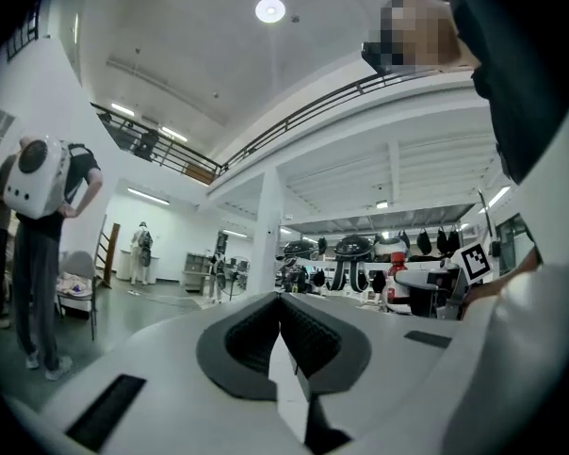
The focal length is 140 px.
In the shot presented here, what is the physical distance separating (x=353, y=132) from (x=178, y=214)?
4.733 meters

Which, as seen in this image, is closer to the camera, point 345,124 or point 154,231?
point 345,124

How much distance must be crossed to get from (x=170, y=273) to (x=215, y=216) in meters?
2.399

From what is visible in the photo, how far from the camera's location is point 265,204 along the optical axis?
173.7 cm

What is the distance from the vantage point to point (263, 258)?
1.507 meters

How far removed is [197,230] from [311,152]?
4240 mm

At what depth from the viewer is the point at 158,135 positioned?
2426 millimetres

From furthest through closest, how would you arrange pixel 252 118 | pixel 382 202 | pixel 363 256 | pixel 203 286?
pixel 203 286, pixel 252 118, pixel 382 202, pixel 363 256

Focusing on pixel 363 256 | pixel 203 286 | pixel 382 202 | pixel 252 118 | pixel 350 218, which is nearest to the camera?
pixel 363 256

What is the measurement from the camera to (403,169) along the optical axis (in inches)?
70.31

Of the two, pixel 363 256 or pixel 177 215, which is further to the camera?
pixel 177 215

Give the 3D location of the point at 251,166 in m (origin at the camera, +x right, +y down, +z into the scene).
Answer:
(-0.551, -1.046, 2.266)

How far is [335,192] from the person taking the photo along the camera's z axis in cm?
283.2

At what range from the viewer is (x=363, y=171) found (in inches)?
82.01

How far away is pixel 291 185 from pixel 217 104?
13.165 ft

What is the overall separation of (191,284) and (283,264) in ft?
13.389

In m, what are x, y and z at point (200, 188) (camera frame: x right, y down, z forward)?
(-2.154, -0.985, 3.234)

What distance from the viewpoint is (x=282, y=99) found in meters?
2.837

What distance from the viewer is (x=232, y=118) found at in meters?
4.050

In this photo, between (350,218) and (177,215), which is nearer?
(350,218)

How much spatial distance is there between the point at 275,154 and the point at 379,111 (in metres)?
1.406

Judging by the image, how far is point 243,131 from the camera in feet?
12.273

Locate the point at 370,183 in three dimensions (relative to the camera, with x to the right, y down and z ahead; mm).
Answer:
(1582, -801, 2324)
